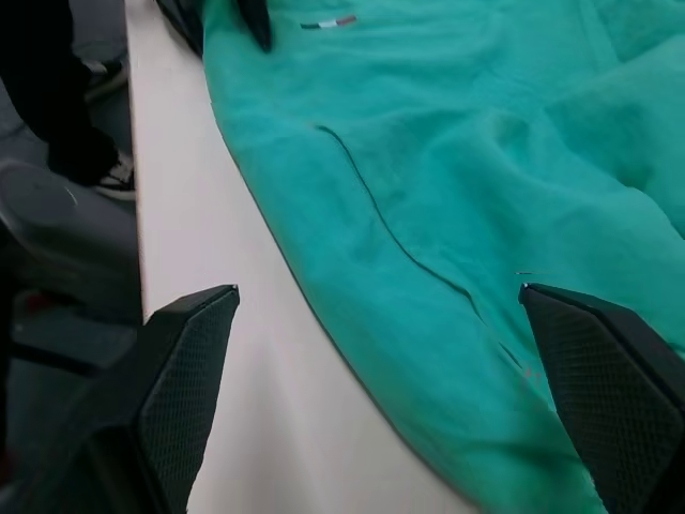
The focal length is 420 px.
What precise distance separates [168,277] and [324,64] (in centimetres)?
14.3

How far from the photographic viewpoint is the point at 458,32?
0.800 feet

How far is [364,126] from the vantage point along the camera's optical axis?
175mm

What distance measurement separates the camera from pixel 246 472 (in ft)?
0.426

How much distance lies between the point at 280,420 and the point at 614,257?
0.122m

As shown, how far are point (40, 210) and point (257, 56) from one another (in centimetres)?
21.3

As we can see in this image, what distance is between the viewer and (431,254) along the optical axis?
0.146 meters

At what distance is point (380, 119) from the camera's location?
0.179 m

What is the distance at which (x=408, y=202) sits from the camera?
0.159 m

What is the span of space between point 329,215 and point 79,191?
0.281 metres

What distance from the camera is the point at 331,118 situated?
0.200 m

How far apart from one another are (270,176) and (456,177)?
0.258 ft

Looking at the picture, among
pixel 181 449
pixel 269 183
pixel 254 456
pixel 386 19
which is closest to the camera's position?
pixel 181 449

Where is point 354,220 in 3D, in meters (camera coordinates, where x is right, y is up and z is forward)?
(0.007, 0.014, 0.163)

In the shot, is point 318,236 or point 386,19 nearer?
point 318,236

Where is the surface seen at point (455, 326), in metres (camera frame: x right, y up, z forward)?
(0.040, -0.023, 0.141)

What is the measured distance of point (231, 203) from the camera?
187mm

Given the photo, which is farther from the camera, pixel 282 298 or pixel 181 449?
pixel 282 298

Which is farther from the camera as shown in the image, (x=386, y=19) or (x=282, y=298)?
(x=386, y=19)

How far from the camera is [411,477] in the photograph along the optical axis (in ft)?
0.404

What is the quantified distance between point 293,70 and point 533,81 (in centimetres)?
12.3

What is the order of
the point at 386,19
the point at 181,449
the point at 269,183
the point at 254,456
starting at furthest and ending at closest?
the point at 386,19
the point at 269,183
the point at 254,456
the point at 181,449

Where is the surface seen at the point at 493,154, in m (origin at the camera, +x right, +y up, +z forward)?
(0.062, 0.040, 0.166)
